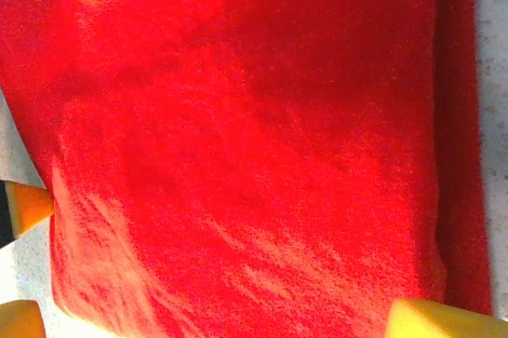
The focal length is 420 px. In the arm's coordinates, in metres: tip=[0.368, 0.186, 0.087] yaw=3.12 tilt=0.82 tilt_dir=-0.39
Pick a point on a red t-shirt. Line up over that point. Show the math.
Red t-shirt: pixel (239, 117)
Going straight down, the gripper lands at: (329, 255)
Gap right in the image ≈ -0.037 m
Gap up in the image ≈ 0.040 m
Image right, in the arm's axes = (cos(yaw), sin(yaw)) = (cos(3.12), sin(3.12)) = (-1.000, 0.022)
Image up, in the arm's axes = (-sin(yaw), cos(yaw)) = (-0.022, -1.000)
Move = gap right × image right + gap up × image up = -0.037 × (-1.000, 0.022) + 0.040 × (-0.022, -1.000) = (0.036, -0.041) m
Goal = tip + move = (0.368, 0.186) + (0.036, -0.041) = (0.404, 0.145) m
Length of the move = √(0.036² + (-0.041)²) = 0.055 m
Lined up before the move (within 0.02 m)? 0.055 ≥ 0.02, so no
